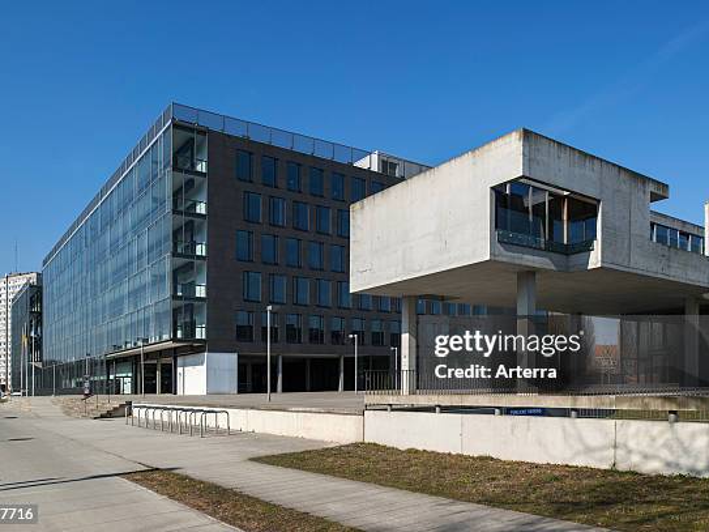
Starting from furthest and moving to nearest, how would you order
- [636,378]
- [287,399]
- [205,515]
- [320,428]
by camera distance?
1. [287,399]
2. [320,428]
3. [636,378]
4. [205,515]

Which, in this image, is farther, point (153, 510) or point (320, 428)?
point (320, 428)

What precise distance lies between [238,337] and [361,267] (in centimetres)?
3315

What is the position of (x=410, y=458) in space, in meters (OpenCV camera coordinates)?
(1.24, 4.25, 15.26)

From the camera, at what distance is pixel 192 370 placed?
56.8 meters

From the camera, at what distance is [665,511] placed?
8918mm

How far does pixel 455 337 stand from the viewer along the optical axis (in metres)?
18.0

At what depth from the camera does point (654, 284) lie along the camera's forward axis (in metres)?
24.3

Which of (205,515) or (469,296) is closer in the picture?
(205,515)

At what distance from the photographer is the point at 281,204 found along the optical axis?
2446 inches

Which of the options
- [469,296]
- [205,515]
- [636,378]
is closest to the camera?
[205,515]

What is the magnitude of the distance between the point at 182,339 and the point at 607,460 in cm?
4577

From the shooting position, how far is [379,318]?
6709cm

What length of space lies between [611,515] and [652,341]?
8930 mm

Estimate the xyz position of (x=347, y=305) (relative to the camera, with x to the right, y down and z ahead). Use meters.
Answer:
(-0.62, 3.70, 65.06)

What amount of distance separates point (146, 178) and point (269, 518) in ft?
180

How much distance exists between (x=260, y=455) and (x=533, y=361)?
7.09m

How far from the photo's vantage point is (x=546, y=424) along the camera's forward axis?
13.1 metres

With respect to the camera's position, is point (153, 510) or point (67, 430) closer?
point (153, 510)

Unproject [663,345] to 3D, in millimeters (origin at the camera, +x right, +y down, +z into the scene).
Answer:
(7267, 1871, 16249)

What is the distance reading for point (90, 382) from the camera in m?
79.2

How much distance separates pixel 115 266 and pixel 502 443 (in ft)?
204

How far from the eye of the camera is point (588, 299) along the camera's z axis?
28635 mm
